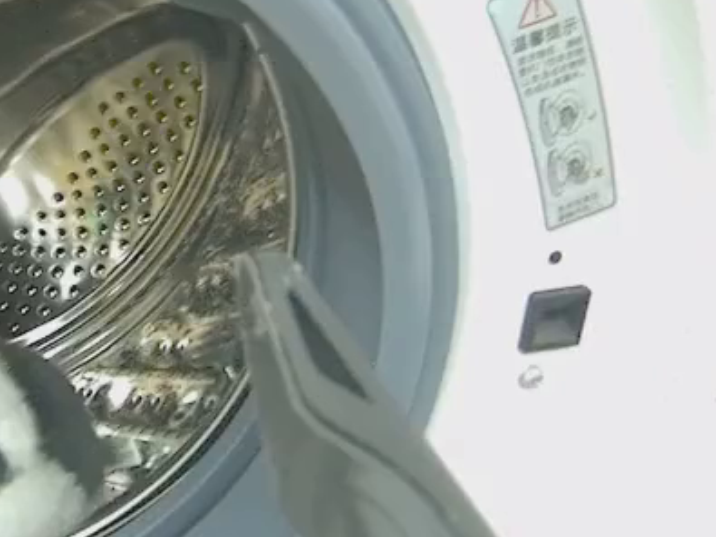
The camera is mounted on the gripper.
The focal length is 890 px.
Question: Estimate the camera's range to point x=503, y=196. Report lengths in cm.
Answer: 29.4cm

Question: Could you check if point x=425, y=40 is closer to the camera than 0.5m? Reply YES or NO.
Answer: YES

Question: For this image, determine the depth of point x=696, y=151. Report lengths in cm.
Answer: 29.9cm

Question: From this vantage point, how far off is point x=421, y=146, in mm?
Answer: 268mm

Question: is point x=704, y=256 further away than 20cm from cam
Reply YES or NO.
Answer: YES

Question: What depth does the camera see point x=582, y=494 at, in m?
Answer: 0.358m

